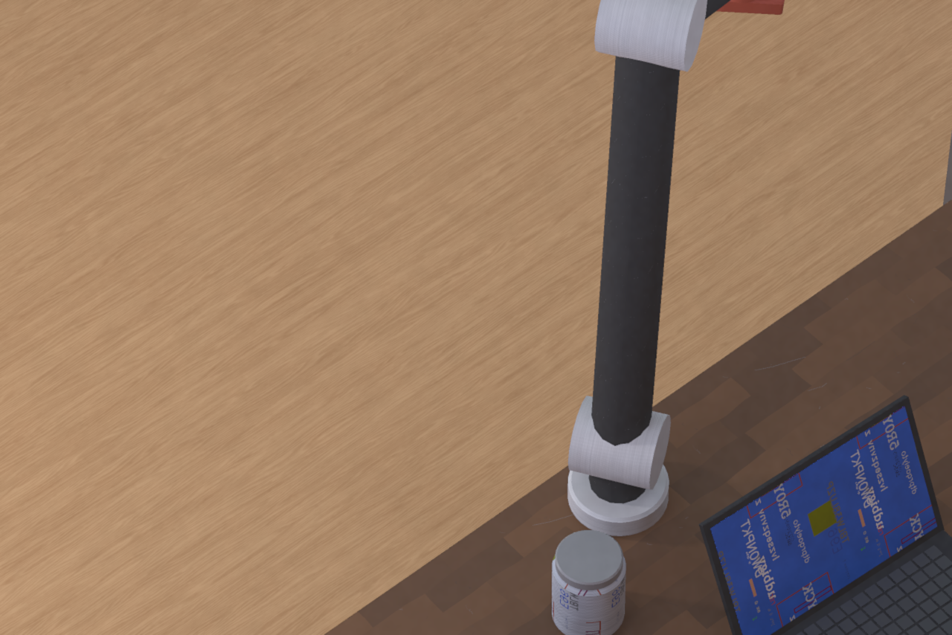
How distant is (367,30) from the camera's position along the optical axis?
647.1 centimetres

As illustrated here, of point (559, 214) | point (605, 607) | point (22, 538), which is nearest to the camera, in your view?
point (605, 607)

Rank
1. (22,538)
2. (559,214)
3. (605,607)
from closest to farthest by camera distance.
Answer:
(605,607) → (22,538) → (559,214)

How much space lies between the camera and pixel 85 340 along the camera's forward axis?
6.066 meters

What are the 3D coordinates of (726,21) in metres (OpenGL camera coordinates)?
(0.400, 0.473, -6.477)

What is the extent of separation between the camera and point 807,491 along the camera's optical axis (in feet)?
15.654

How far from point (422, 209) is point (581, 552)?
154.5 centimetres

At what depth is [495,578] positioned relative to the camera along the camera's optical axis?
16.017ft

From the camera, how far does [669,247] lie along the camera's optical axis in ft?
20.252

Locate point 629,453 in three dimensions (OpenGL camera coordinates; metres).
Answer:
(0.183, -0.162, -4.826)

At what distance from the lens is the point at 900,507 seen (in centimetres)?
485.9

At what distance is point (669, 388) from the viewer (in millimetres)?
5996

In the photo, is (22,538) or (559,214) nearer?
(22,538)

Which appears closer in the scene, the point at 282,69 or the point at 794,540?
the point at 794,540

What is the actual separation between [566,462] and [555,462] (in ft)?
0.054

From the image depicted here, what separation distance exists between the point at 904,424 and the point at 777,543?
0.708 feet

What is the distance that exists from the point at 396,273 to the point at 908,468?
57.68 inches

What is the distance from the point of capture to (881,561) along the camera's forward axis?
4.866 metres

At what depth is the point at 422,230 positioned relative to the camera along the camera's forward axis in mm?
6200

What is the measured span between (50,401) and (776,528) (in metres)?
1.579

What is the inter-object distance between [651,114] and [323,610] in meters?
1.478

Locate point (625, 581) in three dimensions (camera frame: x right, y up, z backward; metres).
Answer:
(0.176, -0.312, -4.782)

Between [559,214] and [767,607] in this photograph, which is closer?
[767,607]
